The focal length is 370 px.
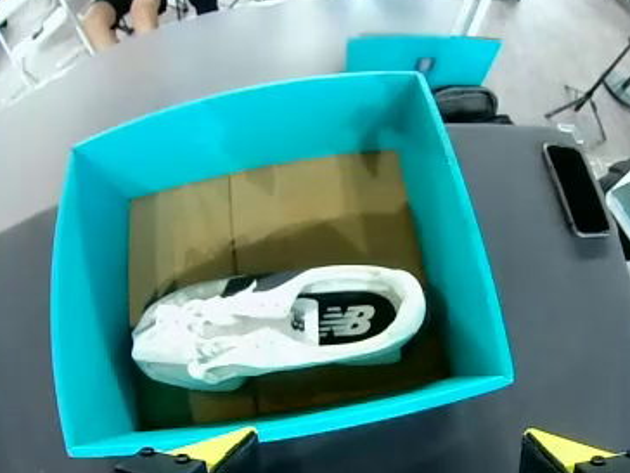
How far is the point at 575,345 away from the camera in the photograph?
34.9 cm

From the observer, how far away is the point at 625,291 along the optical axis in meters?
0.370

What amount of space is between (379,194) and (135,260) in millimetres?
310

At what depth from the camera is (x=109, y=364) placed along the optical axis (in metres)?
0.326

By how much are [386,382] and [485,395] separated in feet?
0.379

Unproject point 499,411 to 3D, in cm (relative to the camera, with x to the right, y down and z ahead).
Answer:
(20.0, 19.1, 33.0)

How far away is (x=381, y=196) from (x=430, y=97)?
14.3cm

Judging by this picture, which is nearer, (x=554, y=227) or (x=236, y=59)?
(x=554, y=227)

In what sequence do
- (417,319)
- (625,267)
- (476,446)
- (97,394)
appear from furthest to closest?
(625,267) > (476,446) > (97,394) > (417,319)

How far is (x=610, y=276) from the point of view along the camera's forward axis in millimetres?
380

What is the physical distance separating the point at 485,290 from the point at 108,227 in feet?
1.317

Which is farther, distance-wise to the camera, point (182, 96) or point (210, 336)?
point (182, 96)

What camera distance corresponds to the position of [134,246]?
0.424 meters

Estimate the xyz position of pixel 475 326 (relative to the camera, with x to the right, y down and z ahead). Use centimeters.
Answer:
(13.1, 7.2, 27.2)

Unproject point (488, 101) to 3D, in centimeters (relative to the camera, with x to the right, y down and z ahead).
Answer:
(52.7, -46.0, 102.6)

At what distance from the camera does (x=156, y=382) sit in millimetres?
363

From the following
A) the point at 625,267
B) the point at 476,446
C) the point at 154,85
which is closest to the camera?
the point at 476,446

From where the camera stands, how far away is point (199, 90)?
0.868 m

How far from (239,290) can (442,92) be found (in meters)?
0.942

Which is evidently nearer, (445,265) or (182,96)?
(445,265)

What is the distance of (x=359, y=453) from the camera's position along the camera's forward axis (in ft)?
1.075

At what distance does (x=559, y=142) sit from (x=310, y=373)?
496 millimetres

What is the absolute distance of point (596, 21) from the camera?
191.6 cm
